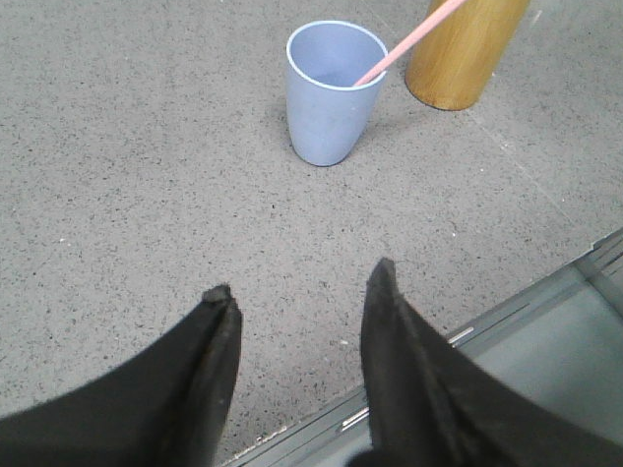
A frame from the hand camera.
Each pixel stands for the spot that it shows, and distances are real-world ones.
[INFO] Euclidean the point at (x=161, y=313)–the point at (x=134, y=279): 1.4 inches
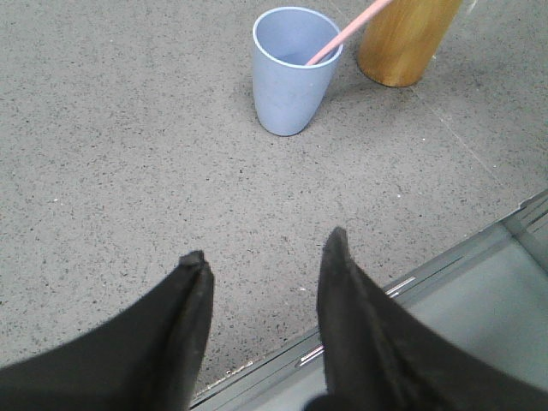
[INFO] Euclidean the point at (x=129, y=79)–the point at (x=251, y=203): 7.9 inches
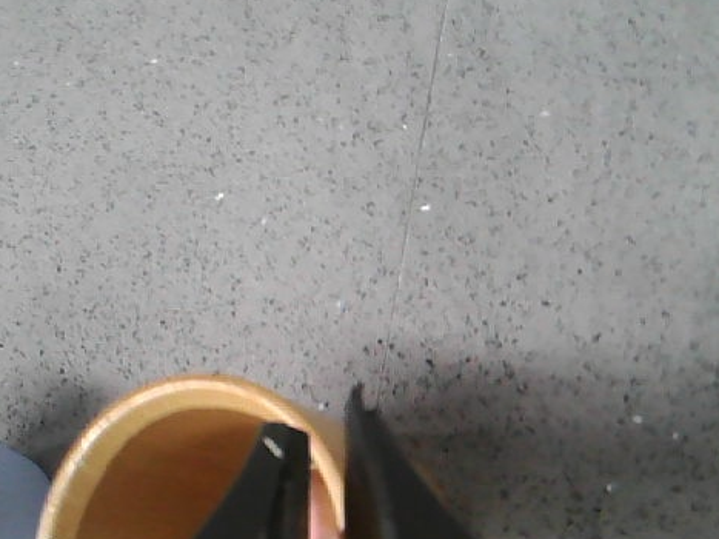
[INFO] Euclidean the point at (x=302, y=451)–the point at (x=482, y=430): 7.9 inches
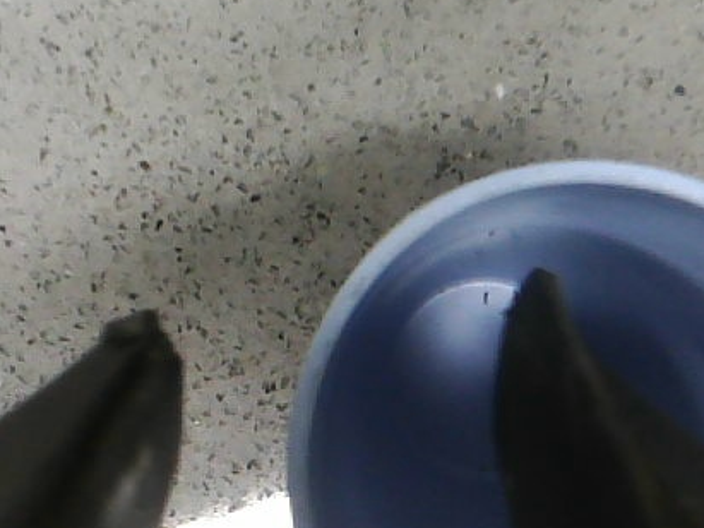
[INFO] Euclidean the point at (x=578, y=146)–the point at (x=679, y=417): 3.0 inches
